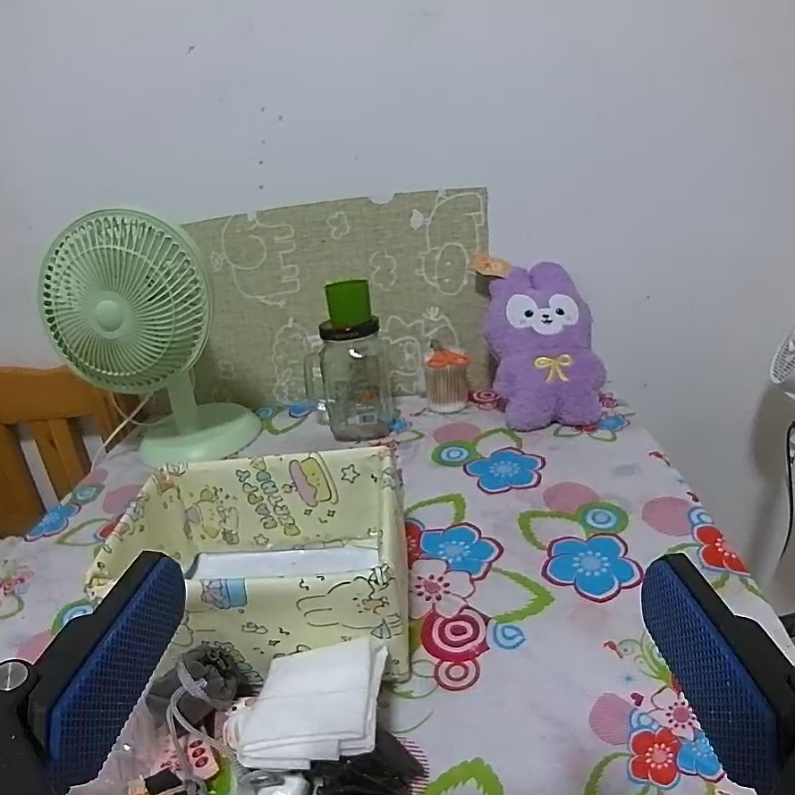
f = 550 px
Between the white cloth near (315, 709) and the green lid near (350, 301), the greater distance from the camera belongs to the green lid.
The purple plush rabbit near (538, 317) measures 0.12m across.
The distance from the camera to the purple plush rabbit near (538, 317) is 0.64m.
